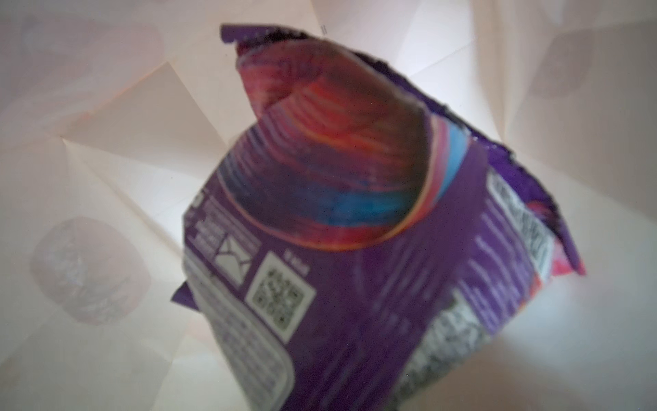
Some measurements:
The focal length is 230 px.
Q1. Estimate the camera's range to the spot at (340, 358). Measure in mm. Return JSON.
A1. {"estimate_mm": 48}

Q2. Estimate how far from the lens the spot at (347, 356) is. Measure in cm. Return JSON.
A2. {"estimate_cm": 4.8}

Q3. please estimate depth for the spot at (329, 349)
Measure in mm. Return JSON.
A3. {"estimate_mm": 49}

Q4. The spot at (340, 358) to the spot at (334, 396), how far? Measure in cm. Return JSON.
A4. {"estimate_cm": 0.7}

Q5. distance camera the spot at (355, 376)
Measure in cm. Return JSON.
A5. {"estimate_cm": 4.7}

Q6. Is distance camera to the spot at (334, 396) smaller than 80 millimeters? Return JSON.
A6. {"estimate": true}

